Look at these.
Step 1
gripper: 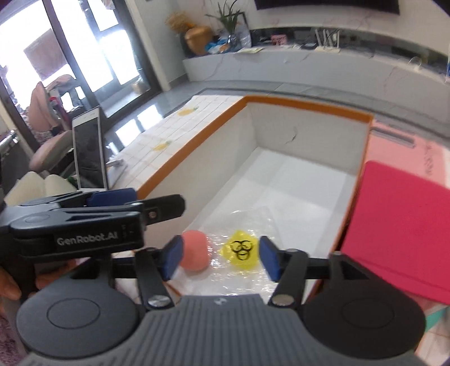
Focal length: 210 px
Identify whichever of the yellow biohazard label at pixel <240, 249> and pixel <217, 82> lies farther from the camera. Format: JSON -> {"value": "pixel <217, 82>"}
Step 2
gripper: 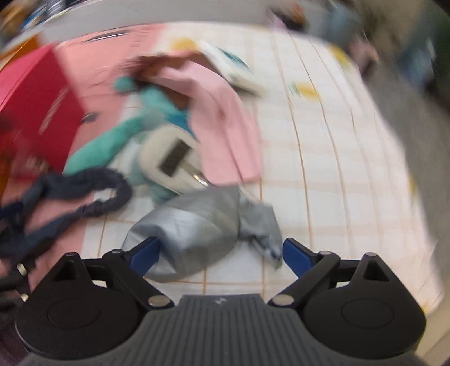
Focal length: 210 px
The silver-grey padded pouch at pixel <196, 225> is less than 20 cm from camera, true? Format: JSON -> {"value": true}
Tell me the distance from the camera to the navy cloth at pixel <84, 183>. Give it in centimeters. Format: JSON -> {"value_cm": 17.9}
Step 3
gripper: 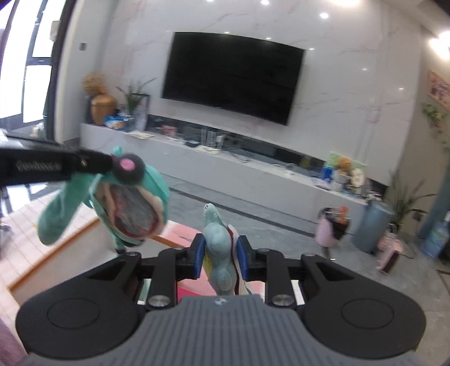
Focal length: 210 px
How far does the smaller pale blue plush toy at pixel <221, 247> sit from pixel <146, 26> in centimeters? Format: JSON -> {"value_cm": 254.0}
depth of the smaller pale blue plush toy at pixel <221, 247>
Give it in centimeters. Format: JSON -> {"value_cm": 12.1}
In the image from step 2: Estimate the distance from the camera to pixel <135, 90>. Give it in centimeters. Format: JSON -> {"value_cm": 24.8}
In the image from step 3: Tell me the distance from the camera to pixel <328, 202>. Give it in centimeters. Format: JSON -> {"value_cm": 157.8}
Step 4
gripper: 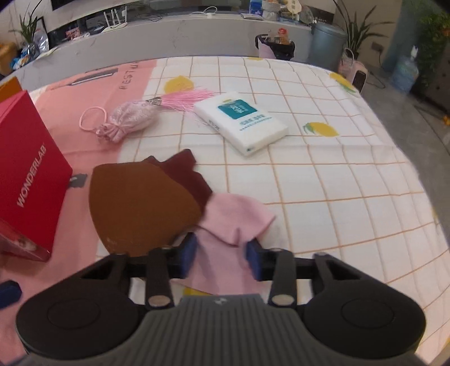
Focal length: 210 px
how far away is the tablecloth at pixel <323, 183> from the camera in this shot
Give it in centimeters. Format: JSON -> {"value_cm": 19.2}
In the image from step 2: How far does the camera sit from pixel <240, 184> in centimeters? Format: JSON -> {"value_cm": 20.0}
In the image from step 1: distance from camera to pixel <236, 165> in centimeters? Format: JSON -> {"value_cm": 37.7}
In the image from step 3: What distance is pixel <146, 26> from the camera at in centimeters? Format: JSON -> {"value_cm": 168.4}
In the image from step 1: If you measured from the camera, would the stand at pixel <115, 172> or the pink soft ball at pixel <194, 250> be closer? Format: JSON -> {"value": "pink soft ball"}
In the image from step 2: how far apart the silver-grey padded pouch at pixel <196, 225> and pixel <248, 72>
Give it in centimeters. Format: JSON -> {"value_cm": 21.0}
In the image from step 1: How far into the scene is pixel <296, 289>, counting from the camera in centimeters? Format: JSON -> {"value_cm": 6.2}
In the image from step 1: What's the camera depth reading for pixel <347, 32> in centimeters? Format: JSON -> {"value_cm": 108.4}
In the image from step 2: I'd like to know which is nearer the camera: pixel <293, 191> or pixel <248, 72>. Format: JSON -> {"value": "pixel <293, 191>"}
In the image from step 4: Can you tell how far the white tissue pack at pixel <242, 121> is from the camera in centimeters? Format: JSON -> {"value_cm": 22.3}
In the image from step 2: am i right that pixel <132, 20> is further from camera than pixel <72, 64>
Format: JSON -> {"value": true}
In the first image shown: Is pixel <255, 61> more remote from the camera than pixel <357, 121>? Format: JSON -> {"value": true}
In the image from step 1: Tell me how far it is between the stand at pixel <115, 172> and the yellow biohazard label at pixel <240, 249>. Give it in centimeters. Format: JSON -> {"value_cm": 41.0}
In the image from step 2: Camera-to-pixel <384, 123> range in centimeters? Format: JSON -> {"value_cm": 25.8}
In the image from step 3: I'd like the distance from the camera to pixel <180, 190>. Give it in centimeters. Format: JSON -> {"value_cm": 172.6}
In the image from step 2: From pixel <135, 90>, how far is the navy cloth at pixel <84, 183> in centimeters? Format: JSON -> {"value_cm": 14.8}
